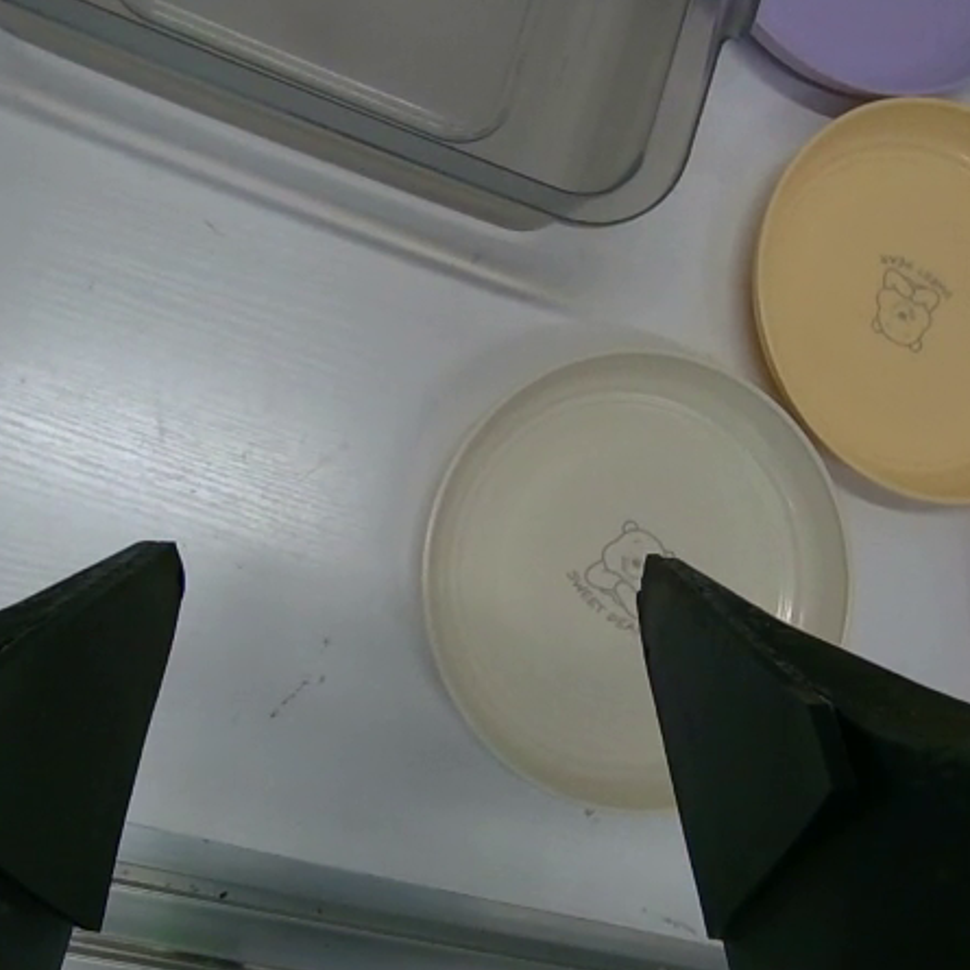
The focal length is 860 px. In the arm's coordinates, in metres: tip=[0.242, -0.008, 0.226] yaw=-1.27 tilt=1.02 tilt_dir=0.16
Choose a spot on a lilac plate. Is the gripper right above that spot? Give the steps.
Lilac plate: pixel (877, 18)
Going straight down, the gripper lands at: (313, 573)
Gap right in the image ≈ 0.279 m
Gap up in the image ≈ 0.284 m
Image right, in the arm's axes = (cos(yaw), sin(yaw)) = (cos(-1.27), sin(-1.27)) = (0.296, -0.955)
Image up, in the arm's axes = (-sin(yaw), cos(yaw)) = (0.955, 0.296)
Move = gap right × image right + gap up × image up = 0.279 × (0.296, -0.955) + 0.284 × (0.955, 0.296) = (0.354, -0.182) m
New position = tip + move = (0.242, -0.008) + (0.354, -0.182) = (0.596, -0.190) m
Distance to move = √(0.354² + (-0.182)²) = 0.398 m
Lined up (within 0.02 m)? 0.398 ≥ 0.02, so no
